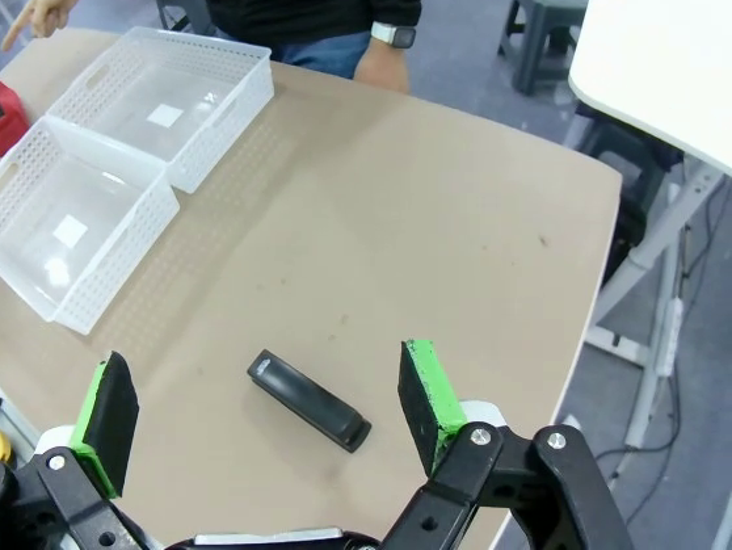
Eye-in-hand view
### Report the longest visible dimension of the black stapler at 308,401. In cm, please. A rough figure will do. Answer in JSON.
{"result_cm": 12}

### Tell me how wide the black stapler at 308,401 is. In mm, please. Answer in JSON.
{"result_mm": 32}

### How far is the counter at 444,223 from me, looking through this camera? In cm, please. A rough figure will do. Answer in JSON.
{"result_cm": 49}

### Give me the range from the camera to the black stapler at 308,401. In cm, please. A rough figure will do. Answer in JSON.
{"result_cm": 39}

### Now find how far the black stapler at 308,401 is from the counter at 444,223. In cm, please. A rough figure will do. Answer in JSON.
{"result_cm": 24}

